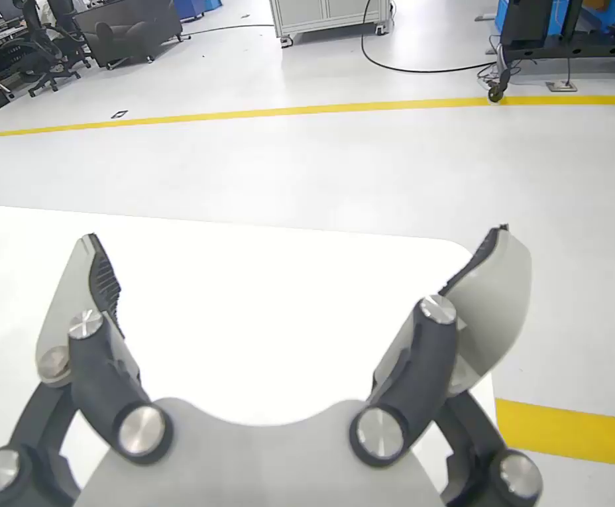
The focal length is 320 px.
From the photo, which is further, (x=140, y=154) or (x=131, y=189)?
(x=140, y=154)

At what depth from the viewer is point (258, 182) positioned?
1457mm

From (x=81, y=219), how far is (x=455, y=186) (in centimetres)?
123.8

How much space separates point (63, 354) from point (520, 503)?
105 millimetres

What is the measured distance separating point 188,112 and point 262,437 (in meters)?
2.389

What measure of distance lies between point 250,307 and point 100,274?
238 millimetres

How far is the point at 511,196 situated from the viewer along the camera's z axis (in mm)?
1168

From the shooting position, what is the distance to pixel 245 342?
0.304 meters

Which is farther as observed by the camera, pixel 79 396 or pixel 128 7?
pixel 128 7

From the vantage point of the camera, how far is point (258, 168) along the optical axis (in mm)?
1525

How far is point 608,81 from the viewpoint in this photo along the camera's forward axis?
4.997ft

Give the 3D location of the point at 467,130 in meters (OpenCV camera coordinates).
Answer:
(0.748, -0.574, 1.457)

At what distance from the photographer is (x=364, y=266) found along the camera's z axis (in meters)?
0.334

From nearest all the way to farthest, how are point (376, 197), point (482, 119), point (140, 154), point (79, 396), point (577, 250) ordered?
point (79, 396), point (577, 250), point (376, 197), point (482, 119), point (140, 154)

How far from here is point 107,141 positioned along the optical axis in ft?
6.468

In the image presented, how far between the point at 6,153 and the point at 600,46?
3.916 metres

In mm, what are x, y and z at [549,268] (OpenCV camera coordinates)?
(720, 46, 979)

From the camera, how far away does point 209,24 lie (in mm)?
3459

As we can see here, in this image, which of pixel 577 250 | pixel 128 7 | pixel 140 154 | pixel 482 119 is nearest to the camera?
pixel 577 250

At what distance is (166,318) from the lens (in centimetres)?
33.2

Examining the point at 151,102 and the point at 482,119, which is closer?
the point at 482,119

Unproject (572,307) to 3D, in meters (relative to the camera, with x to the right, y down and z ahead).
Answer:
(0.721, 0.149, 0.899)

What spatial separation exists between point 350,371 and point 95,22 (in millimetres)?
3376
